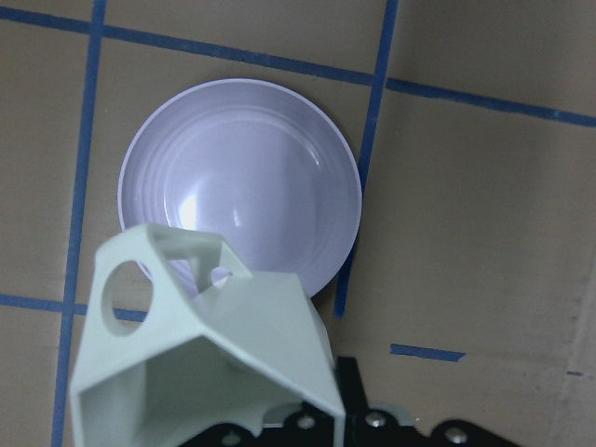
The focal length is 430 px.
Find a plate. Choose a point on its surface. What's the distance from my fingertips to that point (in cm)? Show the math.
Where the fingertips would meet: at (333, 379), depth ~ 16.0 cm
Plate: at (238, 158), depth ~ 36.3 cm
Forward = object depth - fingertip depth = 36.3 - 16.0 = 20.3 cm
Right of the fingertips ~ -6.5 cm
Down from the fingertips ~ -11.2 cm
Total distance = sqrt(forward**2 + right**2 + down**2) = sqrt(20.3**2 + (-6.5)**2 + (-11.2)**2) = 24.1 cm
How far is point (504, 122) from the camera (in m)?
0.377
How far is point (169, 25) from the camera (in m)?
0.347
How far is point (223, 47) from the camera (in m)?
0.351
